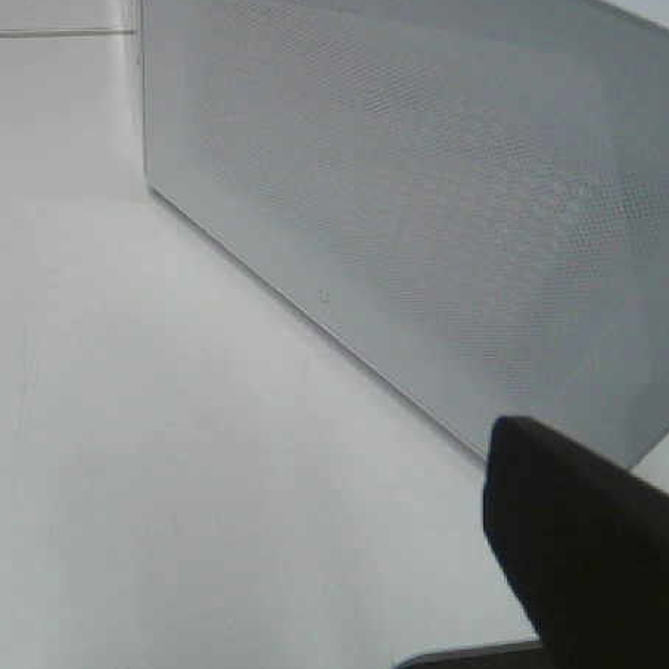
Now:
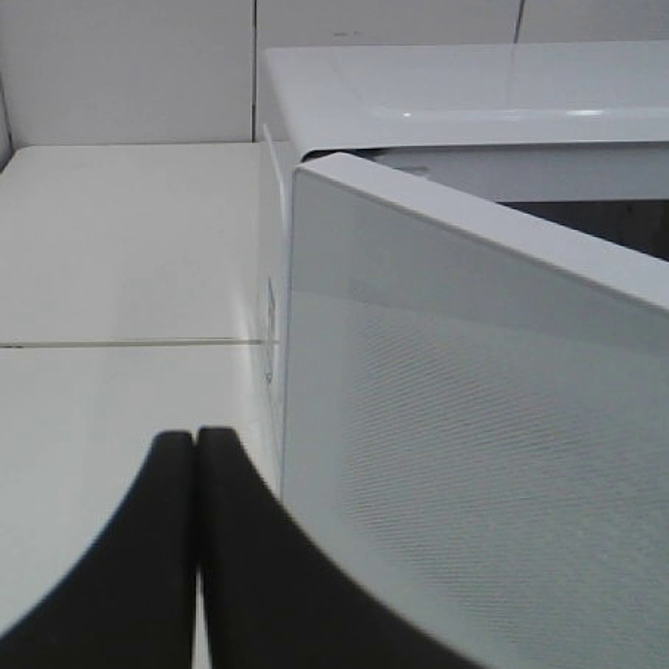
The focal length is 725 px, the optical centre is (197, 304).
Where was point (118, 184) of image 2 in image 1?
out of view
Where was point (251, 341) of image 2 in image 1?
[125, 31]
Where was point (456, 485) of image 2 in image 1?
[273, 116]
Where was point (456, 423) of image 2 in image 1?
[273, 60]
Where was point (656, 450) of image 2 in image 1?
[403, 56]
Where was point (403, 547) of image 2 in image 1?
[237, 179]
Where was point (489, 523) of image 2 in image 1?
[296, 143]
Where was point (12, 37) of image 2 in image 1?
out of view
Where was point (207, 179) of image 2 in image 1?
out of view
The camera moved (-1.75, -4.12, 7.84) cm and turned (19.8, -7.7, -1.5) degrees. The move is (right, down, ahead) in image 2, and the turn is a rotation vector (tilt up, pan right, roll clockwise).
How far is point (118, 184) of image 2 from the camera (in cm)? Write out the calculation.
In image 1: out of view, so can't triangulate
Depth by eye ~ 105.4 cm
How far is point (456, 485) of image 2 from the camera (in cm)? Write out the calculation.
In image 1: (273, 116)
Lens distortion: small
Corrected for the turn = (273, 116) rotated by (-19.8, 7.7, 1.5) degrees = (373, 373)
Disparity in y = 373 - 485 = -112 px
Pixels from centre = 373 - 304 = 69 px
Depth = (focal length * move down - pixels from centre * move ahead) / disparity = (725 * (-4.12) - 69 * 7.84) / (-112) = (-2987 - 540.96) / (-112) = -3527.96 / (-112) = 31.5 cm
